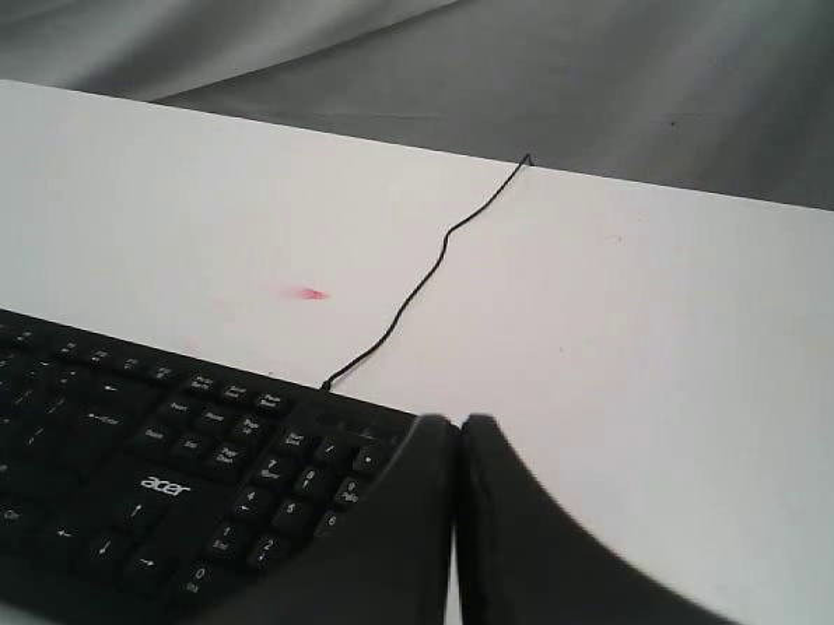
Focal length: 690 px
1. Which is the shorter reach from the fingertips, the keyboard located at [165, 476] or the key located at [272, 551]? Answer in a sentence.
The hand is nearer to either the keyboard located at [165, 476] or the key located at [272, 551], and that one is the key.
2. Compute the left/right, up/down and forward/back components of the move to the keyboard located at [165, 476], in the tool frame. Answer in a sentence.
Move 118 mm to the left, 95 mm down and 149 mm forward.
